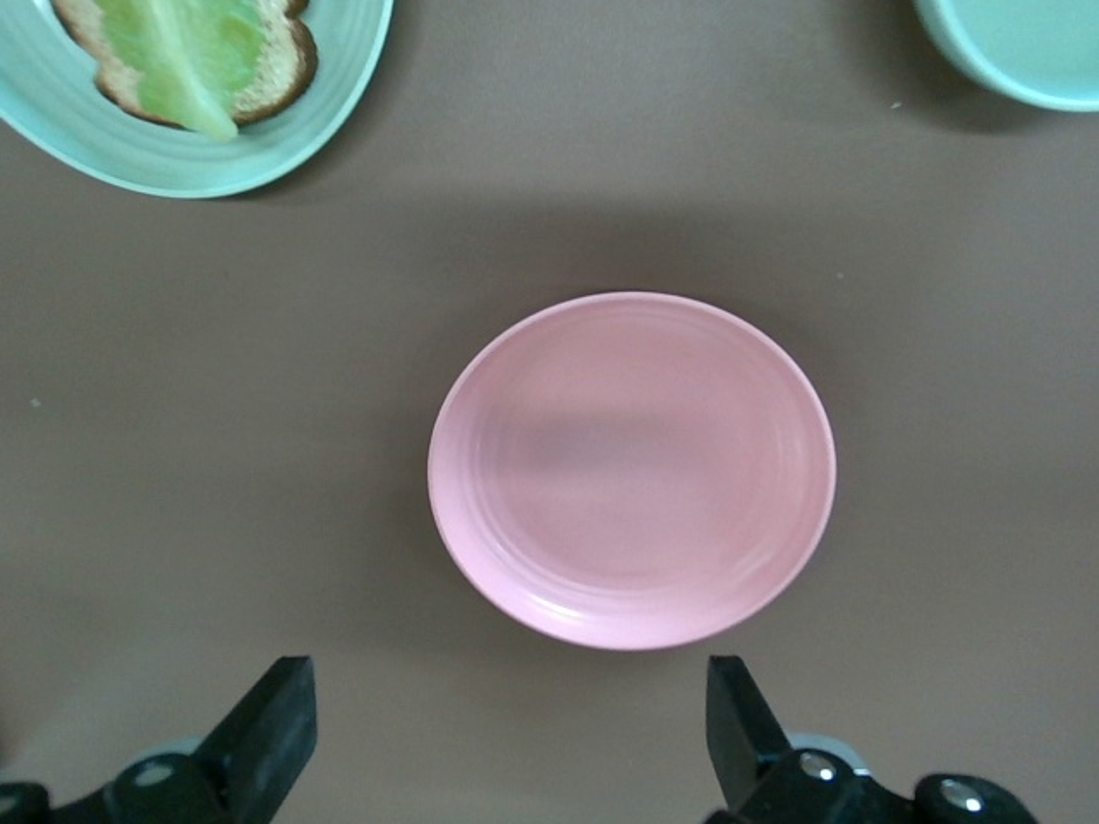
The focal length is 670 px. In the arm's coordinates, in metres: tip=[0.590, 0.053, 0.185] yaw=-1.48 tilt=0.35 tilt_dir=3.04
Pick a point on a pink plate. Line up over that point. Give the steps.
Pink plate: at (631, 464)
Spot straight below the gripper: (557, 390)
Offset right in the image: about 0.037 m
Offset up in the image: about -0.042 m
Image right, in the arm's axes = (cos(yaw), sin(yaw)) = (cos(-1.48), sin(-1.48)) = (0.091, -0.996)
Image up, in the arm's axes = (-sin(yaw), cos(yaw)) = (0.996, 0.091)
Move = offset right * image right + offset up * image up = 0.037 * (0.091, -0.996) + (-0.042) * (0.996, 0.091) = (-0.038, -0.041) m
Goal = tip + move = (0.590, 0.053) + (-0.038, -0.041) = (0.552, 0.012) m
Length of the move = sqrt((-0.038)^2 + (-0.041)^2) = 0.056 m
Lined up before moving (within 0.02 m)? 0.056 >= 0.02, so no
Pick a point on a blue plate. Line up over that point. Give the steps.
Blue plate: at (52, 103)
Spot straight below the gripper: (557, 390)
Offset right in the image: about -0.215 m
Offset up in the image: about 0.134 m
Image right, in the arm's axes = (cos(yaw), sin(yaw)) = (cos(-1.48), sin(-1.48)) = (0.091, -0.996)
Image up, in the arm's axes = (-sin(yaw), cos(yaw)) = (0.996, 0.091)
Move = offset right * image right + offset up * image up = -0.215 * (0.091, -0.996) + 0.134 * (0.996, 0.091) = (0.114, 0.226) m
Goal = tip + move = (0.590, 0.053) + (0.114, 0.226) = (0.704, 0.279) m
Length of the move = sqrt(0.114^2 + 0.226^2) = 0.253 m
Lined up before moving (within 0.02 m)? 0.253 >= 0.02, so no
